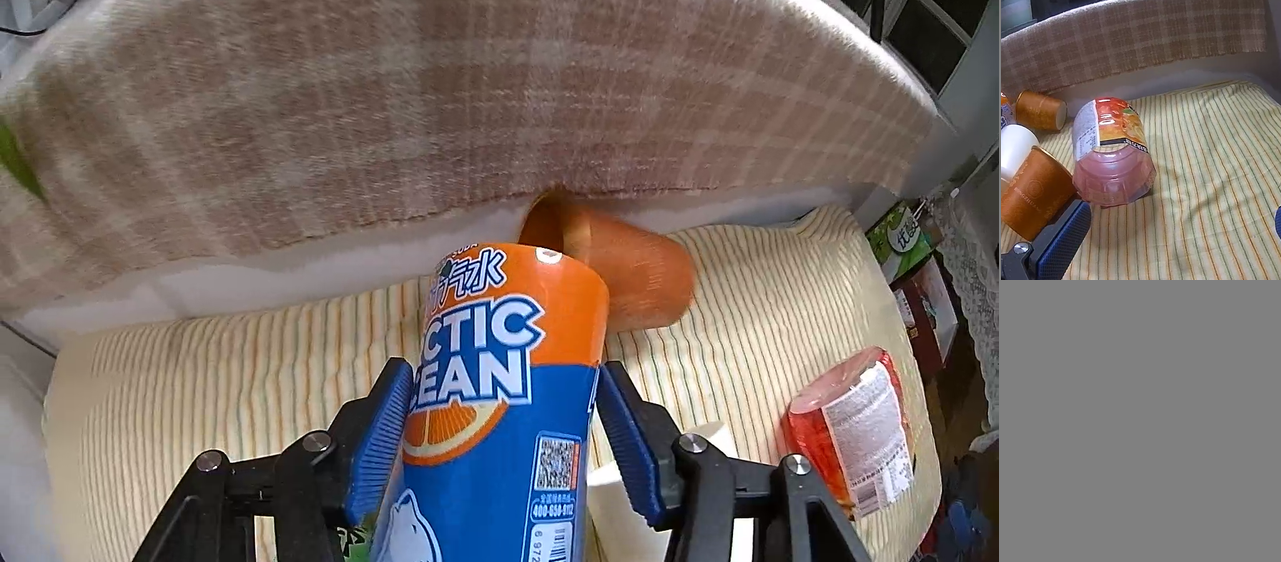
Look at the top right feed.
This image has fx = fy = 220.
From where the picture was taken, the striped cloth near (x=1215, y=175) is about 23 centimeters away.
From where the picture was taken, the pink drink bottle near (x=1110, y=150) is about 19 centimeters away.
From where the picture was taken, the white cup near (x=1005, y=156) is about 24 centimeters away.
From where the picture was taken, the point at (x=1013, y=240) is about 21 centimeters away.
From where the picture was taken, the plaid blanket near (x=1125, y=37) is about 35 centimeters away.
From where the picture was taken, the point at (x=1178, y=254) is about 17 centimeters away.
